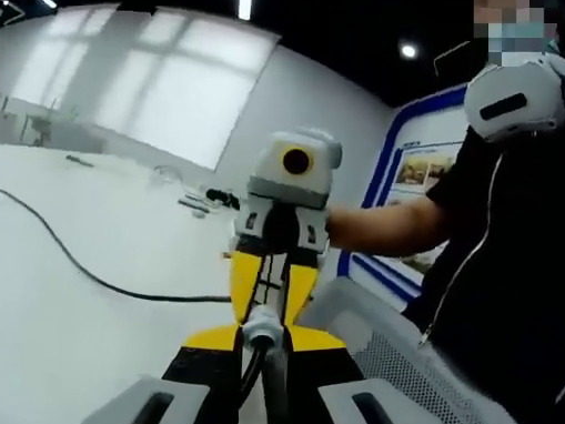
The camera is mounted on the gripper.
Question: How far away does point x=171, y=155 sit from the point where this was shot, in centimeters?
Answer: 231.2

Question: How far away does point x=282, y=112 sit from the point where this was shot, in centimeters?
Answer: 249.0

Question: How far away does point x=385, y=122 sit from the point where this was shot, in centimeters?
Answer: 274.0

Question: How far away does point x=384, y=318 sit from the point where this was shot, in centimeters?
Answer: 24.1

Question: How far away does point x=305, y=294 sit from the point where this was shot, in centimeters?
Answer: 14.4

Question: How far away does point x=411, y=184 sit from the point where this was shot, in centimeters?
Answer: 198.4

